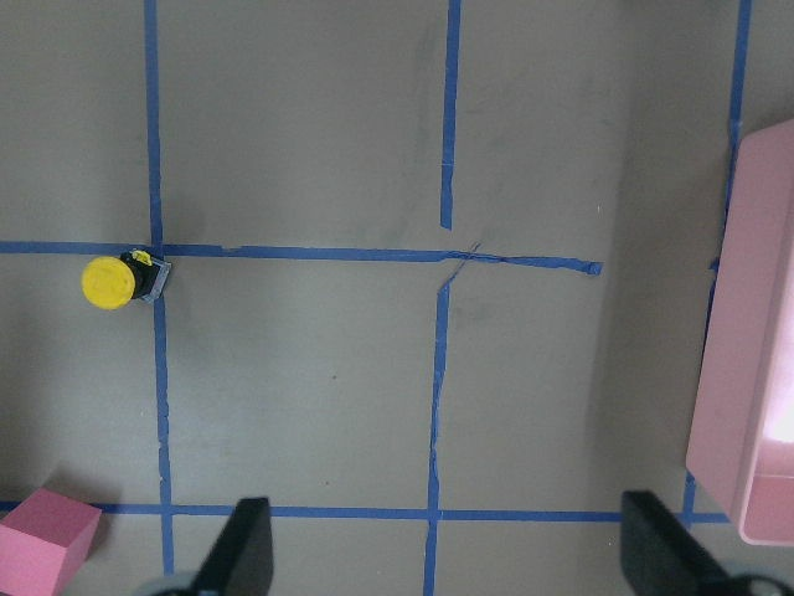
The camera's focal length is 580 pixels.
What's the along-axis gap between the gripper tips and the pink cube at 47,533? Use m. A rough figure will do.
0.28
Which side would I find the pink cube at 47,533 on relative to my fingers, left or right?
left
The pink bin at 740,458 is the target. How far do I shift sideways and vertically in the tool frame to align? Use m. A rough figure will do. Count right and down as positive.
[0.24, 0.09]
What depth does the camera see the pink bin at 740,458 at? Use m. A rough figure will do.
0.43
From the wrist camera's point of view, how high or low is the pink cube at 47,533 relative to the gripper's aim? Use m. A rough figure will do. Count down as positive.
0.16
